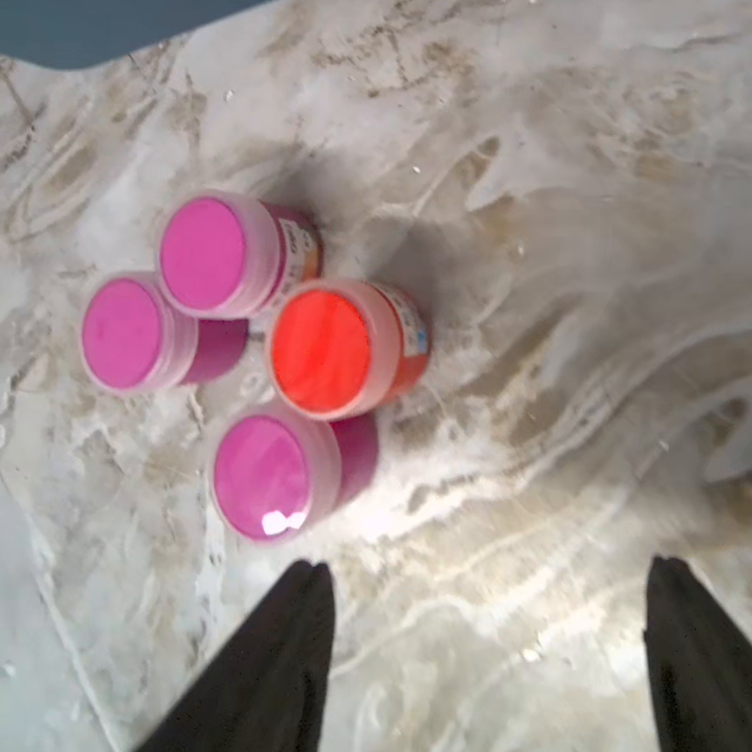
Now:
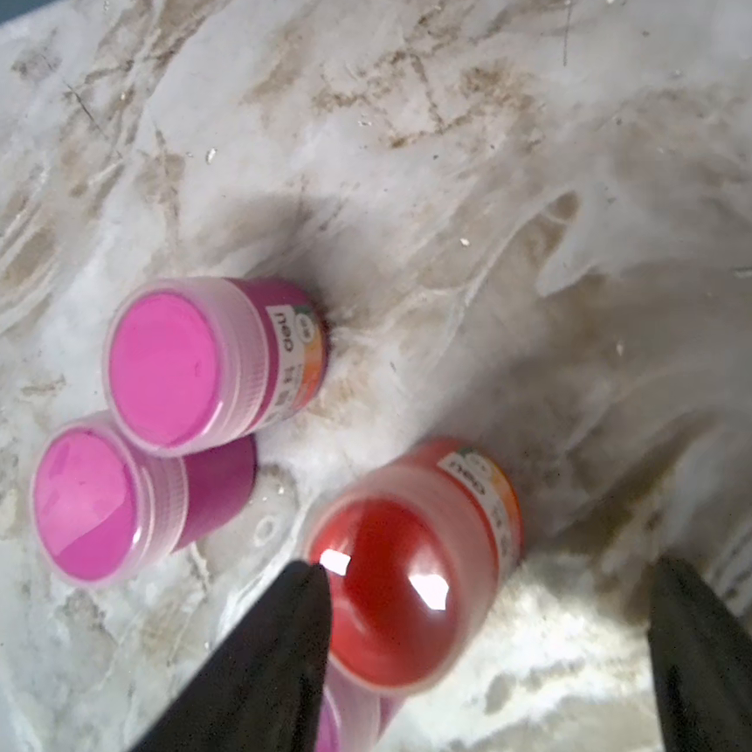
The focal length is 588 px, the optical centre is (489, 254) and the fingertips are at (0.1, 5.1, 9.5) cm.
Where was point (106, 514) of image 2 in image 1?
[141, 338]
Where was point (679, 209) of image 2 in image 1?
[568, 152]
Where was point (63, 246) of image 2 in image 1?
[101, 161]
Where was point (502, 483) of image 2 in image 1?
[432, 346]
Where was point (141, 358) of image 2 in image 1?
[185, 242]
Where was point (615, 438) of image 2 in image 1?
[512, 314]
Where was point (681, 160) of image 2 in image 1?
[572, 117]
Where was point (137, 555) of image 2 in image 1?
[156, 377]
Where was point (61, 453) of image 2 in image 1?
[110, 295]
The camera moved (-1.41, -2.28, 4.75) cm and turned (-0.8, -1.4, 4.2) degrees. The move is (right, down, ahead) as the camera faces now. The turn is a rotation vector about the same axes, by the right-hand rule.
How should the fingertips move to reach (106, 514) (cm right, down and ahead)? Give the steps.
In image 1: (141, 338)
Lens distortion: small
Without the rotation = (141, 338) rotated by (0.8, 1.4, -4.2) degrees = (167, 353)
Disparity in y = 353 - 514 = -161 px
Pixels from centre = 353 - 254 = 99 px
Depth = (focal length * move down - pixels from centre * move ahead) / disparity = (588 * (-2.28) - 99 * 4.75) / (-161) = (-1340.64 - 470.25) / (-161) = -1810.89 / (-161) = 11.2 cm
Right of the camera ≈ -7.3 cm
Down from the camera ≈ 4.6 cm
From the fingertips = (right, down, depth) - fingertips = (-7.3, 4.6, 11.2) - (0.1, 5.1, 9.5) = (-7.4, -0.5, 1.7) cm
Between the fingers? no
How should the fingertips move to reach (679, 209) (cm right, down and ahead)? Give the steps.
In image 1: (568, 152)
Lens distortion: small
Without the rotation = (568, 152) rotated by (0.8, 1.4, -4.2) degrees = (575, 137)
Disparity in x = 575 - 679 = -104 px
Pixels from centre = 575 - 489 = 86 px
Depth = (focal length * move right - pixels from centre * move ahead) / disparity = (588 * (-1.41) - 86 * 4.75) / (-104) = (-829.08 - 408.5) / (-104) = -1237.58 / (-104) = 11.9 cm
Right of the camera = (x - centre x) * depth / focal length = (679 - 489) * 11.9 / 588 = 3.8 cm
Down from the camera = (y - centre y) * depth / focal length = (209 - 254) * 11.9 / 588 = -0.9 cm
From the fingertips = (right, down, depth) - fingertips = (3.8, -0.9, 11.9) - (0.1, 5.1, 9.5) = (3.7, -6.0, 2.4) cm
Between the fingers? no
